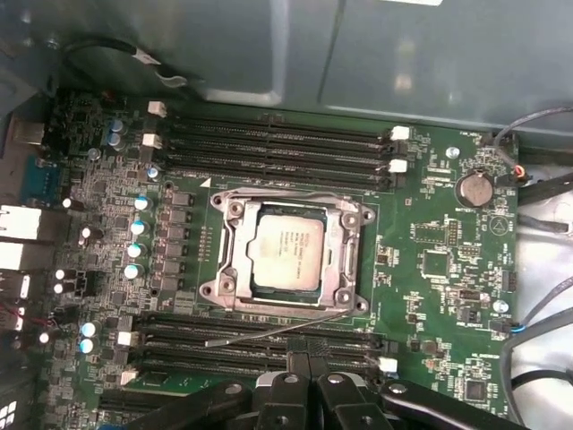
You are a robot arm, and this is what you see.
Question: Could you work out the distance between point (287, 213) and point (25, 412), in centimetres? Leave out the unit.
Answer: 19.4

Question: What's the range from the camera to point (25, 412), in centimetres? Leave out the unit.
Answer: 20.5

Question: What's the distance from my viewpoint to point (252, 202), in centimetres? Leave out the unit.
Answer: 22.0

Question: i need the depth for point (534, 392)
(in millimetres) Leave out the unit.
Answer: 230

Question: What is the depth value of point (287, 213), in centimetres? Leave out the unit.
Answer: 22.2

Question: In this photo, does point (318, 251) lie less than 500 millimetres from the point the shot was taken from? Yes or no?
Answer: yes

